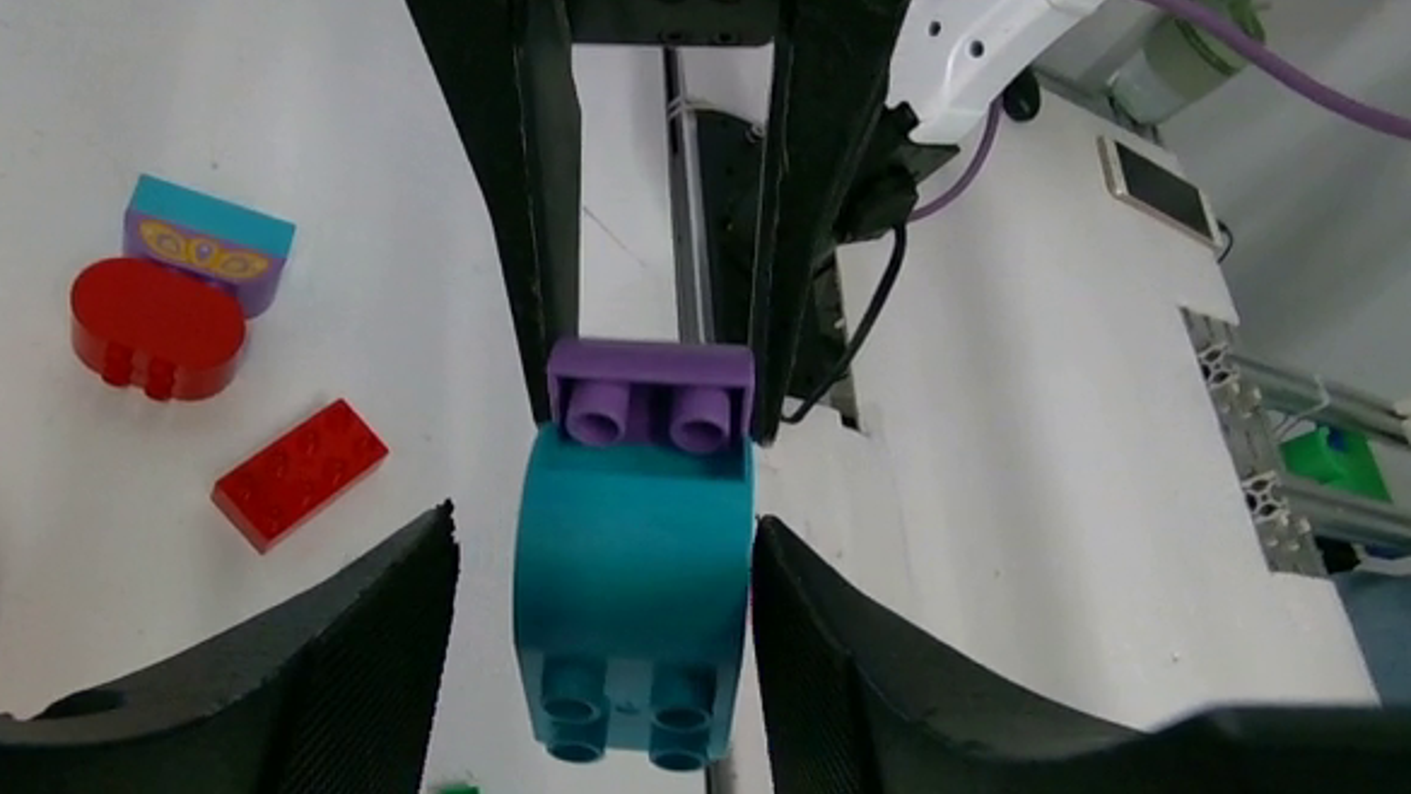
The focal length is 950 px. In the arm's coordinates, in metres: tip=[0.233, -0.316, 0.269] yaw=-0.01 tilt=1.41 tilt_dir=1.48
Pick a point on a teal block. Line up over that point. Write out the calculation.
Teal block: at (637, 582)
Spot straight below the gripper: (598, 530)
Error right in the image ~ -0.002 m
Error up in the image ~ -0.015 m
Image right, in the arm's axes = (cos(yaw), sin(yaw)) = (cos(-0.01), sin(-0.01)) = (1.000, -0.010)
Image up, in the arm's axes = (-sin(yaw), cos(yaw)) = (0.010, 1.000)
Move = error right * image right + error up * image up = -0.002 * (1.000, -0.010) + (-0.015) * (0.010, 1.000) = (-0.002, -0.015) m
Target = tip + move = (0.233, -0.316) + (-0.002, -0.015) = (0.231, -0.331) m
Distance to move = sqrt((-0.002)**2 + (-0.015)**2) = 0.015 m
Lined up before moving (within 0.02 m)? 0.015 < 0.02, so yes
